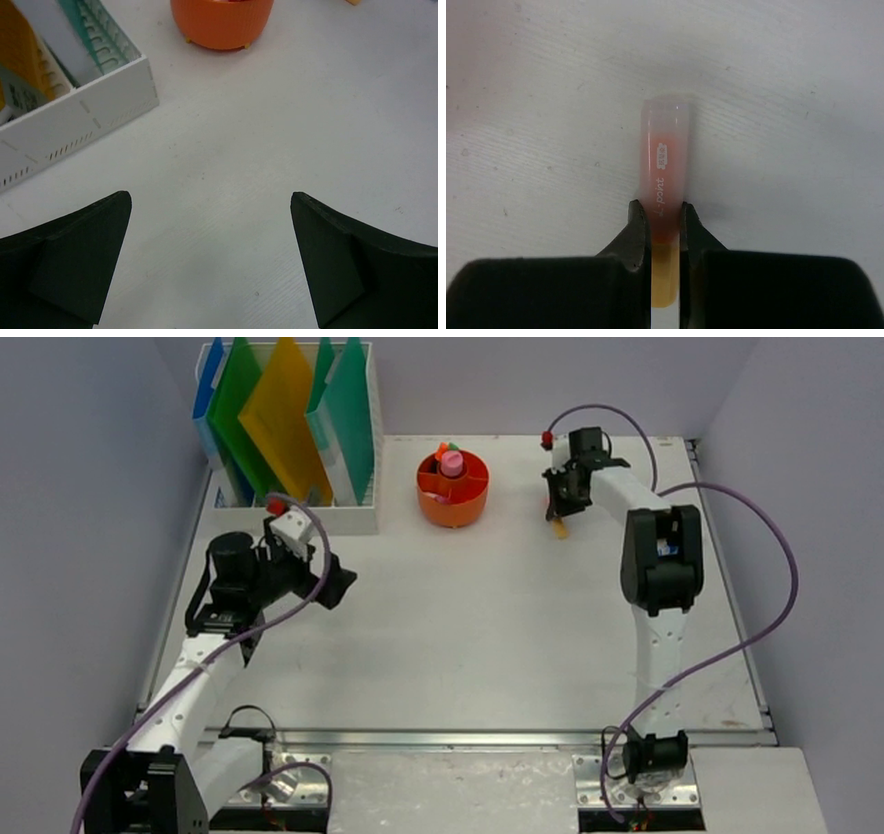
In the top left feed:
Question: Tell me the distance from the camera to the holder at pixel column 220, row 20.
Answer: About 33 cm

